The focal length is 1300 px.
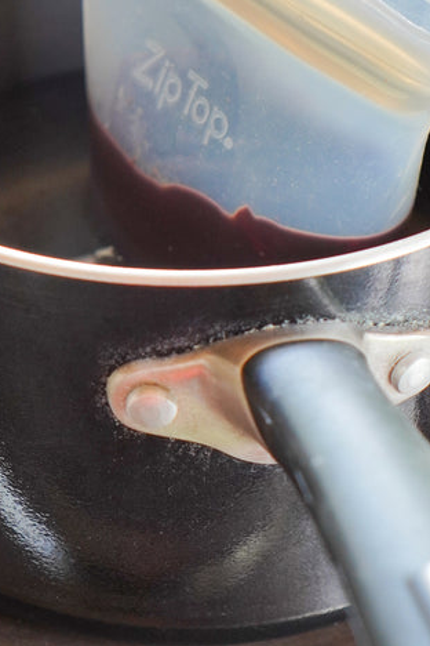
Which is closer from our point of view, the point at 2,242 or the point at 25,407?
the point at 25,407

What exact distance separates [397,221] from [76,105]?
0.19 meters

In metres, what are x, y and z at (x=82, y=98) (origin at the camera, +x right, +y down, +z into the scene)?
(-0.05, -0.09, 0.51)

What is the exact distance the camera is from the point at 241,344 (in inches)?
10.4

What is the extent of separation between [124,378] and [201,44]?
0.40 ft

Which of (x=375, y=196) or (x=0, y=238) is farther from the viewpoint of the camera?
(x=0, y=238)

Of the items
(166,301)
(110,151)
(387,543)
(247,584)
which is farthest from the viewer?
(110,151)

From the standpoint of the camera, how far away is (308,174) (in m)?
0.35

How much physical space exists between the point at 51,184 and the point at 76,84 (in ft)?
0.14

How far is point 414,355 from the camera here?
0.92 feet

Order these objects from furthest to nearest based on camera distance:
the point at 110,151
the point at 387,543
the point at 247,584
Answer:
the point at 110,151
the point at 247,584
the point at 387,543

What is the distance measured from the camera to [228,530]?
300mm

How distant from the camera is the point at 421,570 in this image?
20 centimetres

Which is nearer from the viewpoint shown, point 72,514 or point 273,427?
point 273,427

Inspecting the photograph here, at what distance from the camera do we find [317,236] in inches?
13.9

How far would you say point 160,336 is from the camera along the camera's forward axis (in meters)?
0.27

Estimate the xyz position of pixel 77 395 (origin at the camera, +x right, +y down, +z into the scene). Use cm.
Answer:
(-3, 2, 28)

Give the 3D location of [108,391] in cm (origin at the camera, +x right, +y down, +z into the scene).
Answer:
(-2, 1, 28)

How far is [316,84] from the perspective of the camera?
33 cm

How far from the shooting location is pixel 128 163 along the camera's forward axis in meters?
0.39

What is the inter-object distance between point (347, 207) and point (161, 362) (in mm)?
99

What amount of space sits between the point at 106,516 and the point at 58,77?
0.83ft
